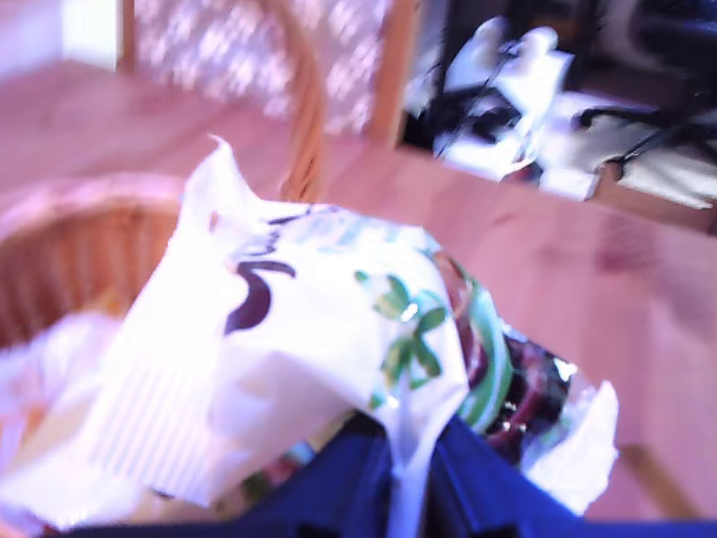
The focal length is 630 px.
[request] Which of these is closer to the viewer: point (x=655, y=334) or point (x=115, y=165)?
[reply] point (x=655, y=334)
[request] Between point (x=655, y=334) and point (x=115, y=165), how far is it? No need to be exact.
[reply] 47 centimetres
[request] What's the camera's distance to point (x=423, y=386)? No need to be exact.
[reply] 11 centimetres
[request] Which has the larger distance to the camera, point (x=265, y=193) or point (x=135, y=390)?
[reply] point (x=265, y=193)
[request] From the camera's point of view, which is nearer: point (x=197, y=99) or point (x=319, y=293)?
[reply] point (x=319, y=293)
